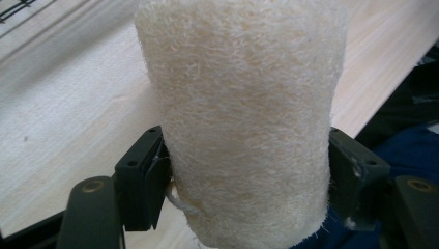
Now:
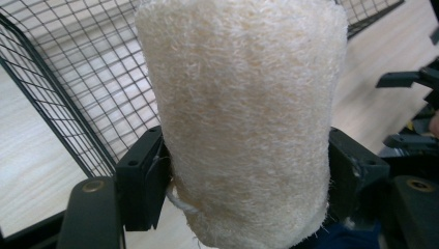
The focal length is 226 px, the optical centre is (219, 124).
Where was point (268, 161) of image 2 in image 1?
moved
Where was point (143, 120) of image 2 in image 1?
out of view
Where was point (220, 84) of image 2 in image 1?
moved
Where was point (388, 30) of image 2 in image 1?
out of view
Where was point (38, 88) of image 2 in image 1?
out of view
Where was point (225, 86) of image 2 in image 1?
moved
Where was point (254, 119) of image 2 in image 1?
moved
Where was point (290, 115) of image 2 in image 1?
moved
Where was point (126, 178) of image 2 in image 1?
on the gripper
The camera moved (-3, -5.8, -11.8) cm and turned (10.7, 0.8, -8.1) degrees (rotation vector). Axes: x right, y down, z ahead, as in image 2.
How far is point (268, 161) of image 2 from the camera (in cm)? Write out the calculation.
Match in image 1: it moved, so can't triangulate
Estimated depth: about 5.8 cm
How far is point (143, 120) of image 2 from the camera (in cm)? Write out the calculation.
Match in image 1: out of view, so can't triangulate
Estimated depth: about 22.6 cm
